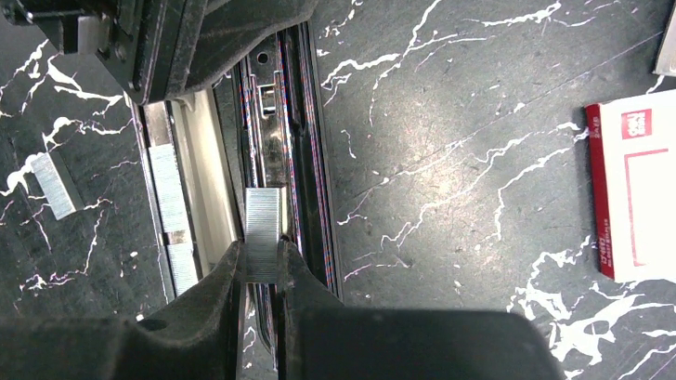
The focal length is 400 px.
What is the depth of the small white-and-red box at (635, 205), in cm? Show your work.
Actual size ≈ 6.7 cm
Edges: (631, 97), (639, 279)
Size in the image = √((639 − 631)² + (279 − 97)²) = 182 px
Depth = focal length × actual size / size in the image = 400 × 6.7 / 182 = 14.7 cm
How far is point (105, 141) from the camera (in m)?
0.20
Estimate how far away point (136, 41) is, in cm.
8.2
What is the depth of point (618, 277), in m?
0.15
